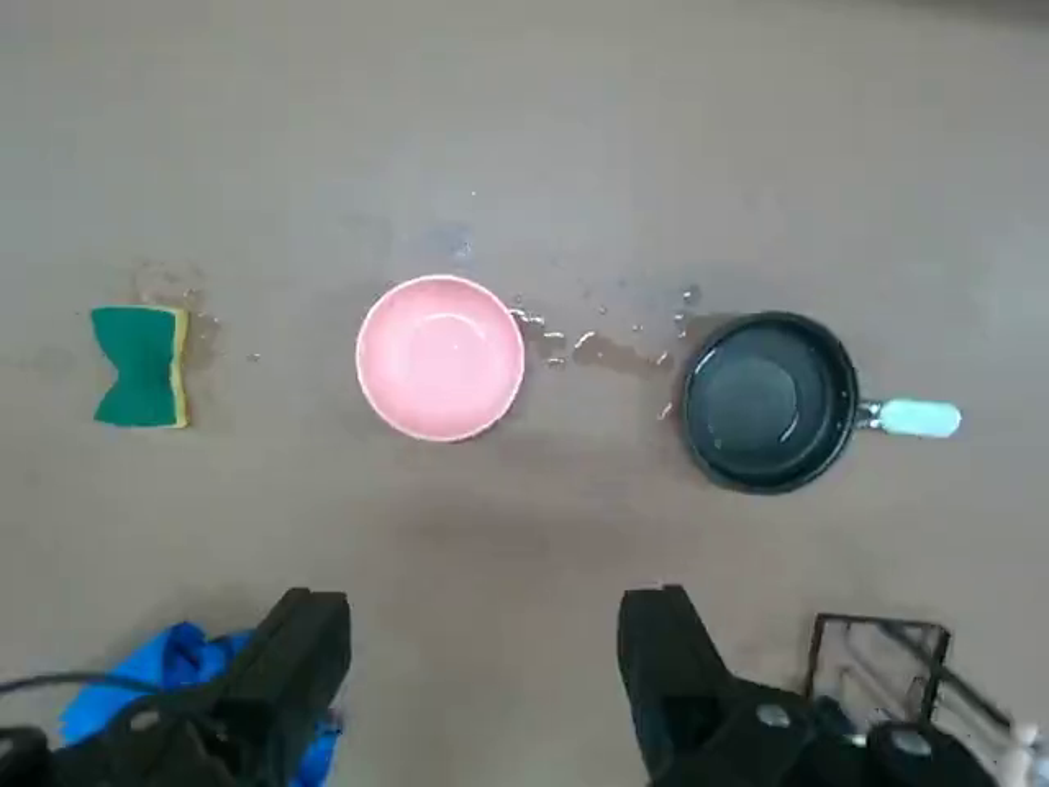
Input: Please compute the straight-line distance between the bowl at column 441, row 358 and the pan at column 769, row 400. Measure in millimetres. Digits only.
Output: 302
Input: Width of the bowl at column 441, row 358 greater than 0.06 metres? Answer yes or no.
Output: yes
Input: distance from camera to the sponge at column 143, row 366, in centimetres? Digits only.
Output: 53.3
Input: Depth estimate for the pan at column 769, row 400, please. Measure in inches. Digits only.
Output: 23.0
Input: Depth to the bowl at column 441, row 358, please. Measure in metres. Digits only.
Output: 0.559
